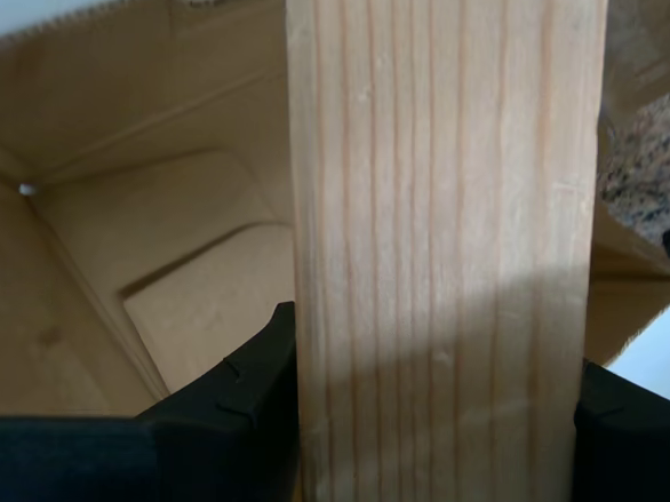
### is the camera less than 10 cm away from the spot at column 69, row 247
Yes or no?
no

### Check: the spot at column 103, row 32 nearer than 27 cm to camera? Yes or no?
yes

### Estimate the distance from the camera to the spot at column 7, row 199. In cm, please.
18.6

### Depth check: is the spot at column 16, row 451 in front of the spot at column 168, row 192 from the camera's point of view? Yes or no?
yes

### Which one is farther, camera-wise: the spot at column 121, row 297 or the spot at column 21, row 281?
spot at column 121, row 297

